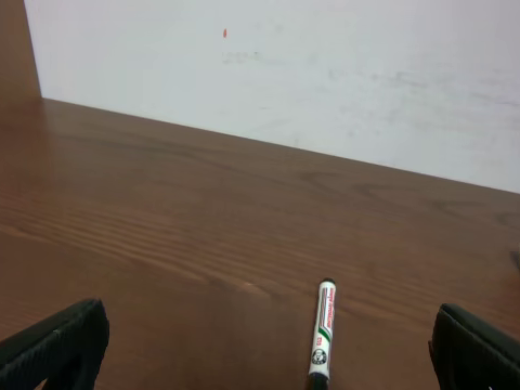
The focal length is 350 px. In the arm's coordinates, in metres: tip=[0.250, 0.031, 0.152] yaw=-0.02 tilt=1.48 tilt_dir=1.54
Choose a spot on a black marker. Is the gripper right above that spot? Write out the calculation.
Black marker: pixel (320, 367)
Spot straight below the gripper: below the picture
Offset right in the picture: about 0.058 m
Offset up in the picture: about 0.088 m
Picture right, in the arm's axes = (cos(yaw), sin(yaw)) = (cos(-0.02), sin(-0.02)) = (1.000, -0.020)
Picture up, in the arm's axes = (-sin(yaw), cos(yaw)) = (0.020, 1.000)
Move = offset right * picture right + offset up * picture up = 0.058 * (1.000, -0.020) + 0.088 * (0.020, 1.000) = (0.060, 0.087) m
Goal = tip + move = (0.250, 0.031) + (0.060, 0.087) = (0.310, 0.118) m
Distance to move = sqrt(0.060^2 + 0.087^2) = 0.106 m
Lined up (within 0.02 m)? 0.106 >= 0.02, so no
